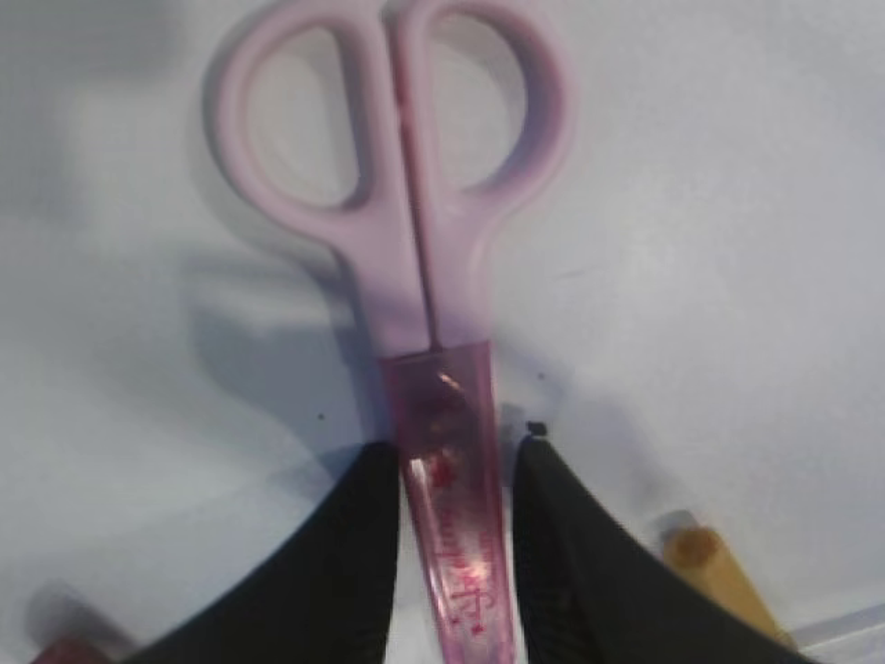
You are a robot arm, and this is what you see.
Estimate the vertical offset, in the tool frame, from the end-effector axis to the pink scissors at (414, 277). up by 3.9 centimeters
Where does the pink scissors at (414, 277) sit laterally compared with the fingertips? left by 0.7 centimeters
